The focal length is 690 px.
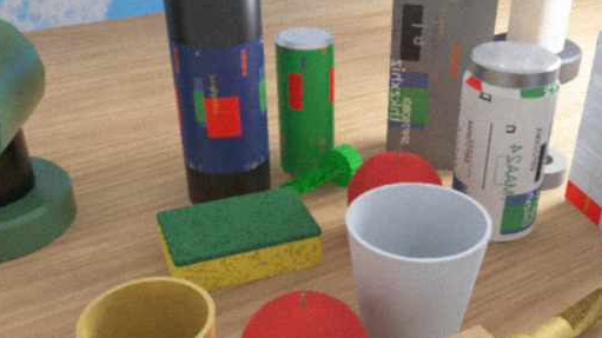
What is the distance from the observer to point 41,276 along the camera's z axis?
0.544 meters

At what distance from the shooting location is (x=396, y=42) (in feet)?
2.064

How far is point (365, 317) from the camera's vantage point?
0.441 meters

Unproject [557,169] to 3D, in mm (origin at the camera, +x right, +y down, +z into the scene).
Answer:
(244, -1, 637)

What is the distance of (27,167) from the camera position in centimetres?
58.3

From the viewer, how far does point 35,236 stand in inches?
22.24

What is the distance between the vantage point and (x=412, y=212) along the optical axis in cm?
46.8

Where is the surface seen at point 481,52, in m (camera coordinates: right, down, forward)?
(0.138, -0.089, 0.525)

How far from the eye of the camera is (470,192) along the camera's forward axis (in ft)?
1.803

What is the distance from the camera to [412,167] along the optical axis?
1.754ft

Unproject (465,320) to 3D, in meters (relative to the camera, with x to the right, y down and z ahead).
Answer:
(0.119, 0.109, 0.481)

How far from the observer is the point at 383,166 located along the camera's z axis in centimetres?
53.7
